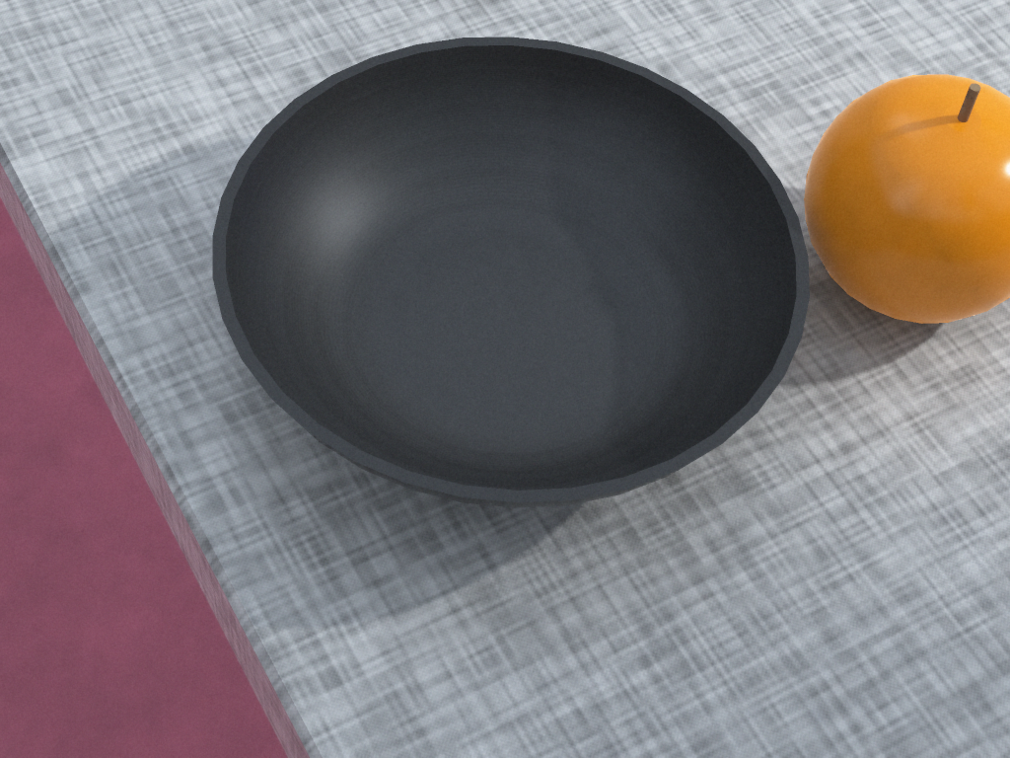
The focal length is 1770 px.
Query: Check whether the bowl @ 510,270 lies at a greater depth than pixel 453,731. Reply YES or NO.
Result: YES
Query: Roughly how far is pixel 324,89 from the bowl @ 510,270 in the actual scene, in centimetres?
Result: 6.3 centimetres
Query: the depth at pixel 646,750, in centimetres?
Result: 37.1 centimetres
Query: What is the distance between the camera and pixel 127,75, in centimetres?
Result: 47.4 centimetres
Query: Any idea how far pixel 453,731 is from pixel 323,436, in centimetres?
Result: 6.8 centimetres
